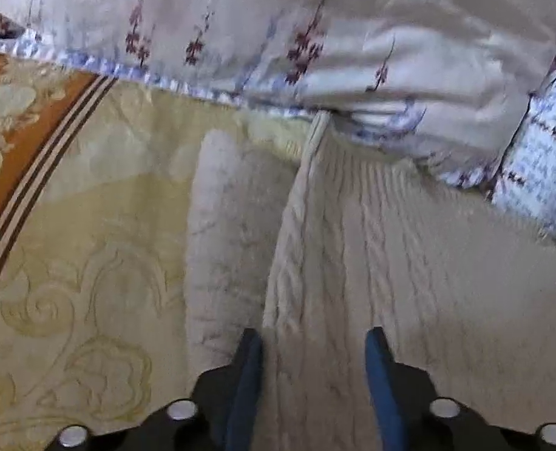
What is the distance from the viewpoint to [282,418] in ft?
0.368

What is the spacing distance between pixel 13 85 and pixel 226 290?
0.196 meters

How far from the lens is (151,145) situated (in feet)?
0.643

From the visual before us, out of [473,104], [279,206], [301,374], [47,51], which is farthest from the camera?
[473,104]

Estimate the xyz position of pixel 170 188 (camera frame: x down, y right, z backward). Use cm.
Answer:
(-1.9, -5.4, -18.3)

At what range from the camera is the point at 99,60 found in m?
0.212

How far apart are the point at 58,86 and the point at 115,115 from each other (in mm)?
51

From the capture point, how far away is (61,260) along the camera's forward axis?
0.445ft

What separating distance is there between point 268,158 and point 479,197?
0.785 ft

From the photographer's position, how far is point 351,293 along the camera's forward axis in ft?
0.533

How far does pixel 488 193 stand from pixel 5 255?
38.5cm

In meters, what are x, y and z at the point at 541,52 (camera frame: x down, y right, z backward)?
(-0.165, 0.234, -0.251)

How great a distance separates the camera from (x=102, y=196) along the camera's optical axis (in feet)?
0.535

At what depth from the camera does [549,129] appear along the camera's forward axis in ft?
0.942

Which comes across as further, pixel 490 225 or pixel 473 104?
pixel 490 225

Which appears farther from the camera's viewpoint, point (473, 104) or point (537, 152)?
point (537, 152)

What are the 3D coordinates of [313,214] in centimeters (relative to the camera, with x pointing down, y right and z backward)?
(-0.5, 1.7, -17.9)

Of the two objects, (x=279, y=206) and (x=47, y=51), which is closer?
(x=279, y=206)

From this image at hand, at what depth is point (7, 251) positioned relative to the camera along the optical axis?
127mm

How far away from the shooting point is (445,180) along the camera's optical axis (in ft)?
1.001

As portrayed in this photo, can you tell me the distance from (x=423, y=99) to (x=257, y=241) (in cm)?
17.3

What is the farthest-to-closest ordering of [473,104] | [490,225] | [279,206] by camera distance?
1. [490,225]
2. [473,104]
3. [279,206]

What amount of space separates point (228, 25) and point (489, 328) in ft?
0.777
